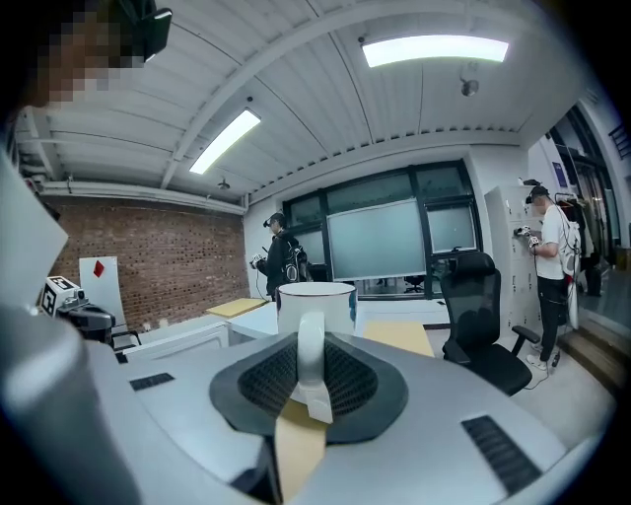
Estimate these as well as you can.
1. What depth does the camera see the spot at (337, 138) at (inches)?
Approx. 74.0 in
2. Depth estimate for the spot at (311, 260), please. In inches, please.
Approx. 126.5 in
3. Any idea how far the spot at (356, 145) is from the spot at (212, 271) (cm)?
Approx. 366.1 cm
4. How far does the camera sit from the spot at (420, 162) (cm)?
Approx. 197.2 cm
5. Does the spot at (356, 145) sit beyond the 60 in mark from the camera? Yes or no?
Yes
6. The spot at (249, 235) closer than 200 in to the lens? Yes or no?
Yes
